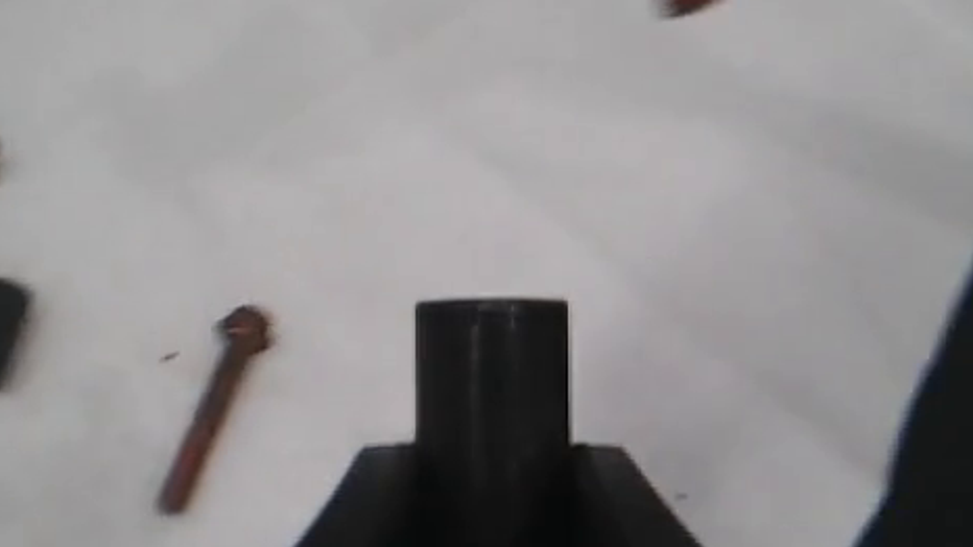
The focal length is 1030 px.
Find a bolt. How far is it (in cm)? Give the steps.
Pixel: (249, 333)
Edge pixels: (159, 498), (258, 309)
Apparent size = sqrt((258 - 159)^2 + (498 - 309)^2) = 213 px
True size: about 7.2 cm
Distance = focal length * true size / apparent size = 1030 * 7.2 / 213 = 34.8 cm
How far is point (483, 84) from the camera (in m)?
0.476
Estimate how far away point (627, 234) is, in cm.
45.5
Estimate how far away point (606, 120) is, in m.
0.490
